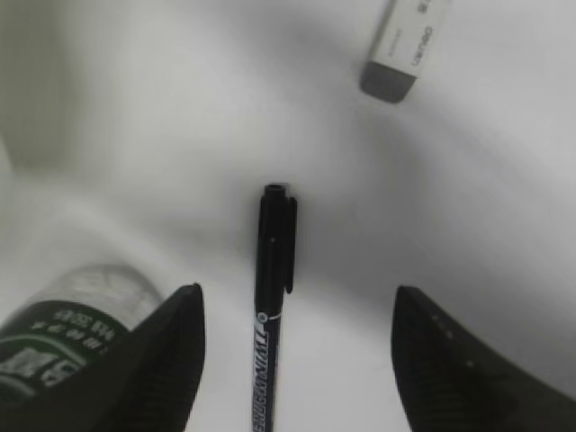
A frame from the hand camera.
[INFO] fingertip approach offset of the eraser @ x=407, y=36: 5.5 centimetres
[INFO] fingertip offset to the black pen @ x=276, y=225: 0.7 centimetres to the left, 0.4 centimetres up and 5.1 centimetres forward
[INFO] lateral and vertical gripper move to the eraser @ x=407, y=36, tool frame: 3.6 centimetres to the right and 7.0 centimetres up
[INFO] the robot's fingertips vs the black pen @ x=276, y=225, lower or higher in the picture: lower
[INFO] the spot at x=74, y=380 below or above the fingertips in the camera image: below
